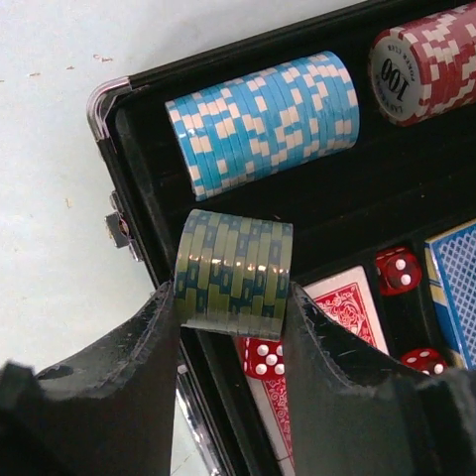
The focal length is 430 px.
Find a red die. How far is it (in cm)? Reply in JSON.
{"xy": [397, 263], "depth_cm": 18.9}
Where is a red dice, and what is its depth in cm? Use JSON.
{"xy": [422, 359], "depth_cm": 20.2}
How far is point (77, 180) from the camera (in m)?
0.194
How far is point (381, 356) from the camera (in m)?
0.081
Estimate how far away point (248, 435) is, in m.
0.174
